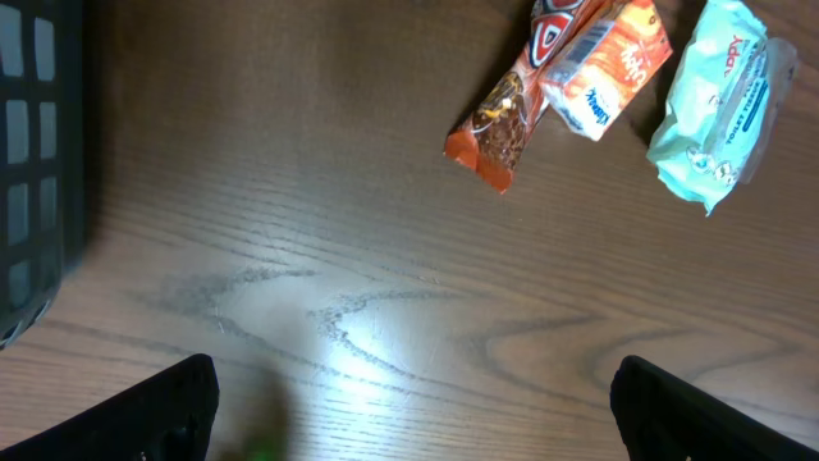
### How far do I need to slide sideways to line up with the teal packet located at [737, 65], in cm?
19.9 to the right

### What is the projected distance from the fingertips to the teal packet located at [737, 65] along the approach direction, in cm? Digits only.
20.1

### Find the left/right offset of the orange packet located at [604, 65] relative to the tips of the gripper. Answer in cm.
10.9 to the right

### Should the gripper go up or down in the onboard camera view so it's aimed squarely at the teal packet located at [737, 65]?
up

